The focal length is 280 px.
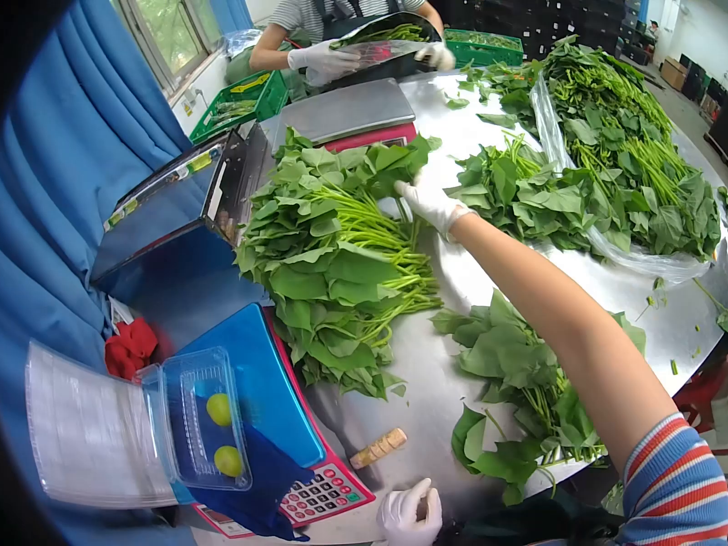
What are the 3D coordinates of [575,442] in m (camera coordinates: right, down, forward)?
(0.255, 0.216, 0.225)

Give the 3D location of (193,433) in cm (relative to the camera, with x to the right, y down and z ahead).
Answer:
(-24.9, 21.7, 28.9)

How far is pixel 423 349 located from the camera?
1.276 feet

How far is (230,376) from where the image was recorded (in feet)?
0.92

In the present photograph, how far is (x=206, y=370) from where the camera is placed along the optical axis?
1.055 ft

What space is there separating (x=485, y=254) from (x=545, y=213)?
20.6 centimetres

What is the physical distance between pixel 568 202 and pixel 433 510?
49.7cm

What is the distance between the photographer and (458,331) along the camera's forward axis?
372mm

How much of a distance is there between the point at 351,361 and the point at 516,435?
0.25 meters

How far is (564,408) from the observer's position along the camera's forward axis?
25.3 centimetres

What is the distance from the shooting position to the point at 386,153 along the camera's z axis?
15.19 inches

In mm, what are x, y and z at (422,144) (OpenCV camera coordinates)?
(89, -207, 409)

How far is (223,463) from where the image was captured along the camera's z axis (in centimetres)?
23.3

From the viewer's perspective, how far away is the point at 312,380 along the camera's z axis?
0.38 metres

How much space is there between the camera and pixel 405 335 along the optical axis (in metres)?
0.41

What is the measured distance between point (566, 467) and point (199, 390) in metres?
0.53

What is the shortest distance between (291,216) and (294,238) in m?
0.03
